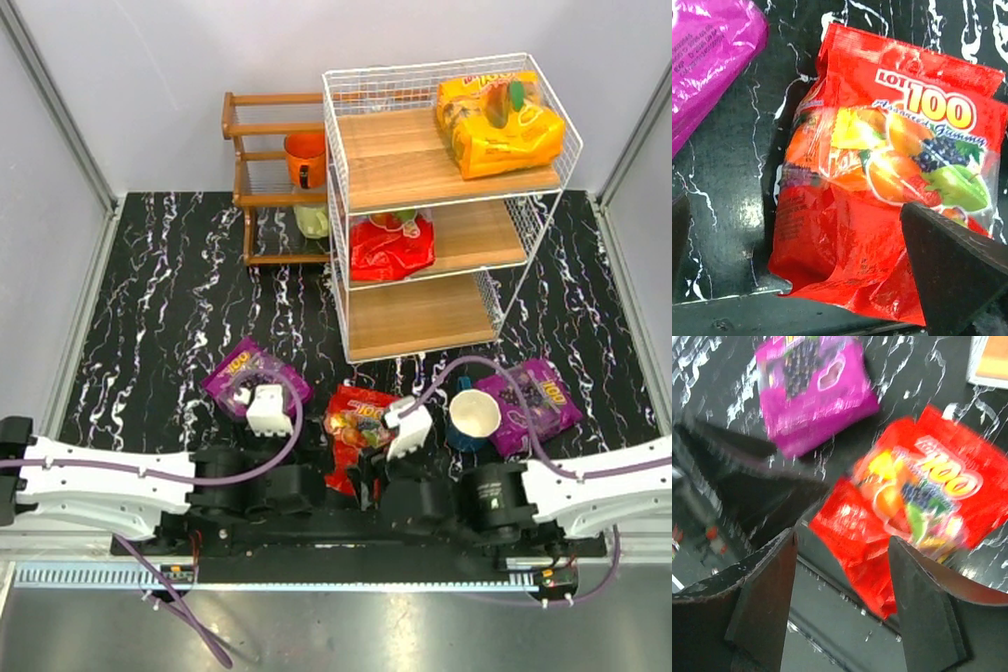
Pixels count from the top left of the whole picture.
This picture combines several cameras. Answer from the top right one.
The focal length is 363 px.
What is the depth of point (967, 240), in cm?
10.1
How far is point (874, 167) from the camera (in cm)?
20.9
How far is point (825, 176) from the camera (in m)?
0.20
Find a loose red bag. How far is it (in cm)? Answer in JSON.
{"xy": [888, 188], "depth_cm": 21.2}
